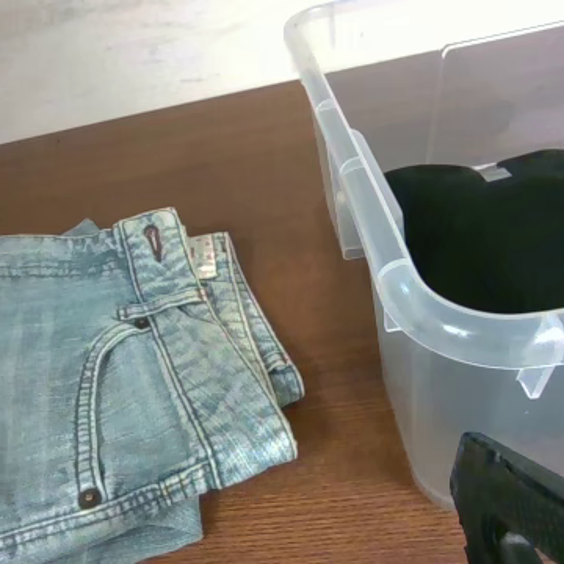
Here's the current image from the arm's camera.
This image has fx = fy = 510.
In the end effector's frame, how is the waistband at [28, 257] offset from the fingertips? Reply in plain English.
The gripper should go 12.0 cm to the left, 6.1 cm down and 24.0 cm forward.
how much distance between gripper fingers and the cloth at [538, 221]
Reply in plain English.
It measures 21.3 cm.
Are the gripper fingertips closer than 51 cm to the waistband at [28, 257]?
Yes.
